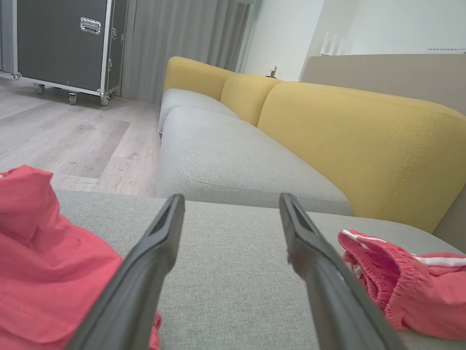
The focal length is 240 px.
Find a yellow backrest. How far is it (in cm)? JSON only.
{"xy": [391, 145], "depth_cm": 71.5}
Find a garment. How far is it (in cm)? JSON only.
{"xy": [453, 296], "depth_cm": 22.9}
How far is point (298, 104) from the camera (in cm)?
122.5
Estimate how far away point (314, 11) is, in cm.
172.0
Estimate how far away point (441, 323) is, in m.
0.235
